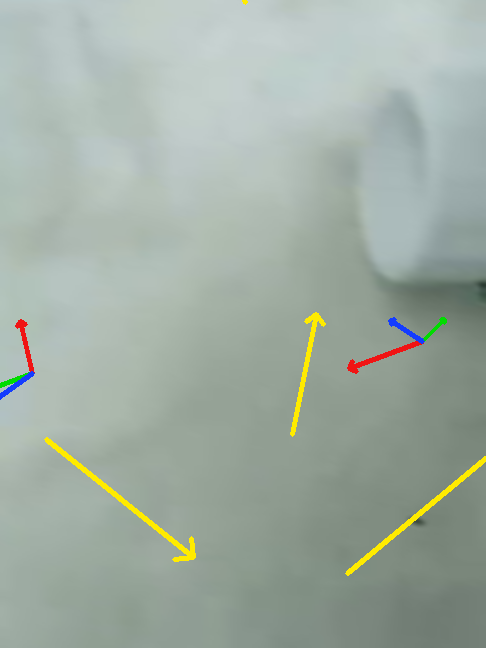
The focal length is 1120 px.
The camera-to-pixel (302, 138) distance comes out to 12.3 cm.
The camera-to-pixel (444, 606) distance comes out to 14.0 cm.
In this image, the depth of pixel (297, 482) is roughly 13.3 cm.
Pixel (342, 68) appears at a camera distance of 12.3 cm.
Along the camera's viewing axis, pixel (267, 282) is 12.6 cm out.
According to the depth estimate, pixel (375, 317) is 13.0 cm from the camera.
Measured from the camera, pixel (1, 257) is 11.9 cm away.
